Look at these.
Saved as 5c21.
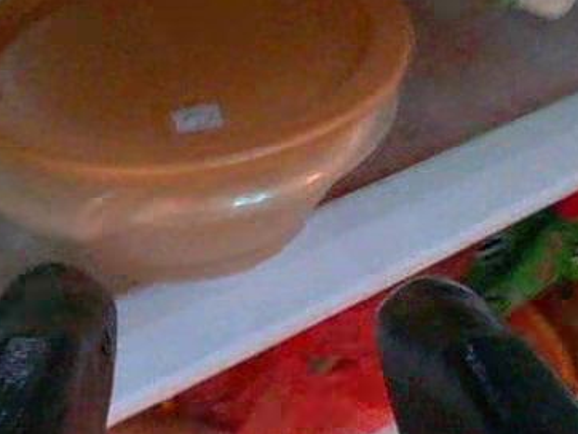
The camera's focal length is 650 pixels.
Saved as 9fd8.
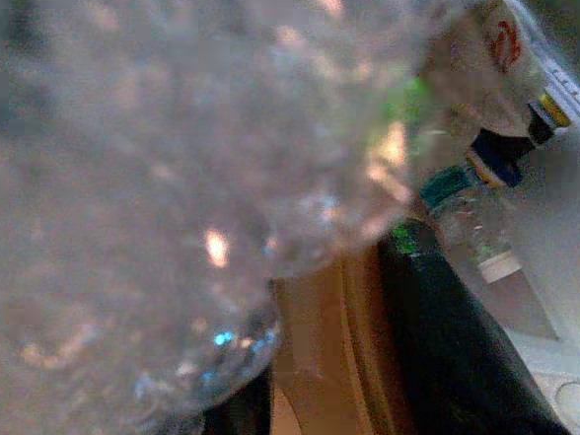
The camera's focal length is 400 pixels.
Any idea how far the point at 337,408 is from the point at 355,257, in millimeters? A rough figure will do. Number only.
26

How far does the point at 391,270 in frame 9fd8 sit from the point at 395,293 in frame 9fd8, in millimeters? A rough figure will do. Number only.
4

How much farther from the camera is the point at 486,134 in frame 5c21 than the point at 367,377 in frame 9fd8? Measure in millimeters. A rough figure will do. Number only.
166

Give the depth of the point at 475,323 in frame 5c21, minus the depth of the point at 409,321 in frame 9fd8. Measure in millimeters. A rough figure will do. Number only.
23

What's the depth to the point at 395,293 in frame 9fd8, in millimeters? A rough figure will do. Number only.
66

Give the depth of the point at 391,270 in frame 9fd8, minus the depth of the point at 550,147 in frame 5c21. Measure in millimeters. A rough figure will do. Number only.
-160

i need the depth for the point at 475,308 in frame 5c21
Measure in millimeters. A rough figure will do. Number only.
91

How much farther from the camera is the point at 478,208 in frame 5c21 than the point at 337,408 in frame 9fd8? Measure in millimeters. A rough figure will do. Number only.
144

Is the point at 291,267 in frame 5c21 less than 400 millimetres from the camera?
yep

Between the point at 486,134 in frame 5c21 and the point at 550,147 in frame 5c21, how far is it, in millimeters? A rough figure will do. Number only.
21

